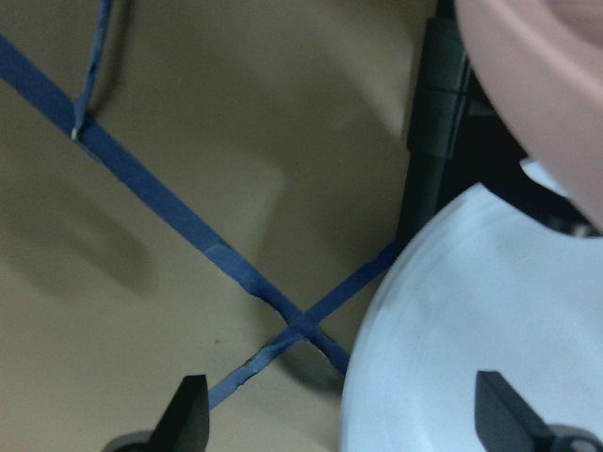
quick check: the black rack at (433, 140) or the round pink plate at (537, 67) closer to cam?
The round pink plate

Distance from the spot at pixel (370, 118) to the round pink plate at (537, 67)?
About 0.09m

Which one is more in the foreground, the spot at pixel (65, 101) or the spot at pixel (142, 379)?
The spot at pixel (65, 101)

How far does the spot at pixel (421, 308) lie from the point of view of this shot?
About 0.18m

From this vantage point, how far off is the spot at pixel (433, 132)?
About 0.16m

